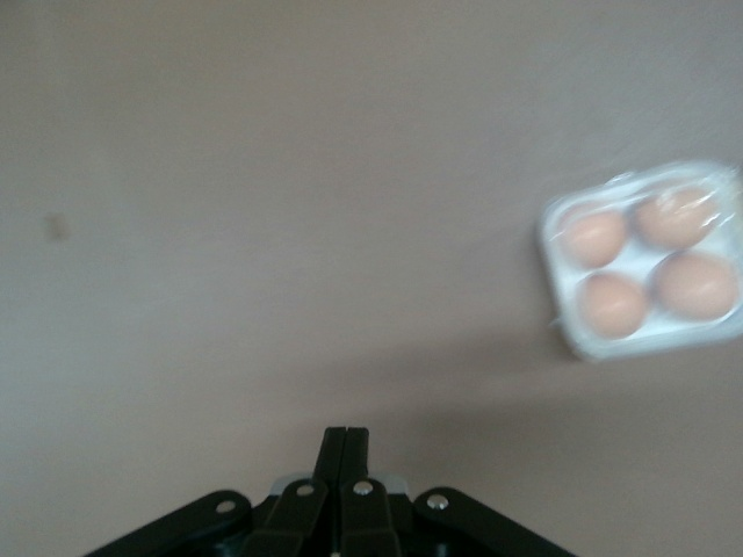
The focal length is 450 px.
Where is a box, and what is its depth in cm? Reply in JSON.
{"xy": [644, 261], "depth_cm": 26.4}
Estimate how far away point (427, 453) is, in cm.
35.4
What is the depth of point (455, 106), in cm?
32.4
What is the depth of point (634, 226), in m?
0.26
